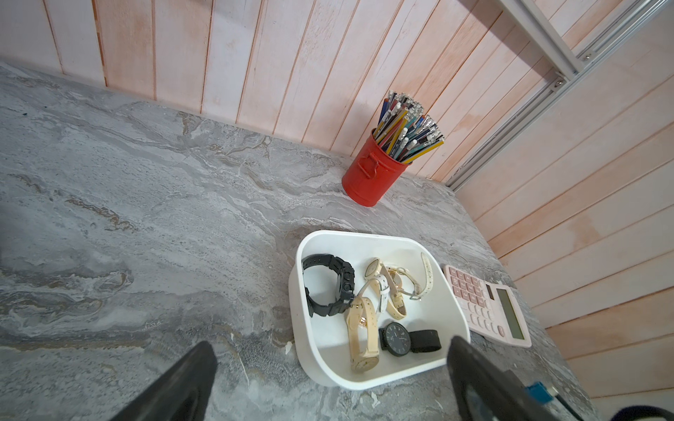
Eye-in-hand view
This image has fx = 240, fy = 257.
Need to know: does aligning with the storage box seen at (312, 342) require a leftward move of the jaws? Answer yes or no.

yes

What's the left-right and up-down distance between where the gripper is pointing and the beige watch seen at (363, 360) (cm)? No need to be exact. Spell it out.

right by four centimetres and down by seventeen centimetres

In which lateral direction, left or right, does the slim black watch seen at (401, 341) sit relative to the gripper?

right

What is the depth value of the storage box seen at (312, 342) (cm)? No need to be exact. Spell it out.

twenty-one centimetres

